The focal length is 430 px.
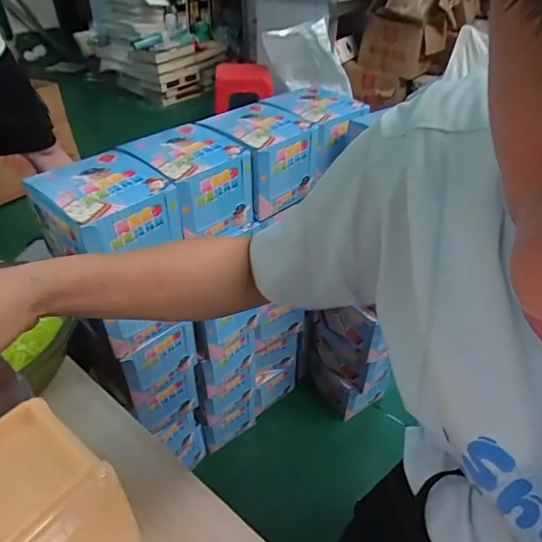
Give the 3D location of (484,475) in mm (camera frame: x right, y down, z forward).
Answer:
(130, 125, 262)

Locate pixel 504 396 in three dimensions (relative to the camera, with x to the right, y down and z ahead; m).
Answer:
(0.141, 0.076, 0.258)

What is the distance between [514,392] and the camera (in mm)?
253

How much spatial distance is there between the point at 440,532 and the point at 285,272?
0.262 meters

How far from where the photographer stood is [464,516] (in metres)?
0.359

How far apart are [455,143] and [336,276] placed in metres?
0.158

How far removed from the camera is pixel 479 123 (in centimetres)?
22.9

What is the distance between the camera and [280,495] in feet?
3.358

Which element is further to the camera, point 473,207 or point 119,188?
point 119,188

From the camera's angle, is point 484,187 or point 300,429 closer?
point 484,187

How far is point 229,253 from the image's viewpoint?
16.04 inches

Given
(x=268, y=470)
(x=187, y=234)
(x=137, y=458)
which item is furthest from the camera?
(x=268, y=470)

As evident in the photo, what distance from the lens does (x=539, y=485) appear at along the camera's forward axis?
24.5cm

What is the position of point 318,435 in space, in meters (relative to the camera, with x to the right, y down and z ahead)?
(0.128, 0.443, 1.155)

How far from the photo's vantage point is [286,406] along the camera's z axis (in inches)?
48.08

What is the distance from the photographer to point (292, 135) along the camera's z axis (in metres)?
0.743

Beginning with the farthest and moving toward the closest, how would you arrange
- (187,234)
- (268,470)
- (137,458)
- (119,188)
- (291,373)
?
(291,373)
(268,470)
(187,234)
(119,188)
(137,458)

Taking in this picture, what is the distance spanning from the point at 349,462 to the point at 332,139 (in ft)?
2.575

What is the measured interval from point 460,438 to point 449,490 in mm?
123

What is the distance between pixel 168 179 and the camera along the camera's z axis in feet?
2.007

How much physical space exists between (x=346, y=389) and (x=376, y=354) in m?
0.164

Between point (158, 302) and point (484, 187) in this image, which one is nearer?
point (484, 187)

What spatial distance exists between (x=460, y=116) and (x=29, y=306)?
0.298 meters
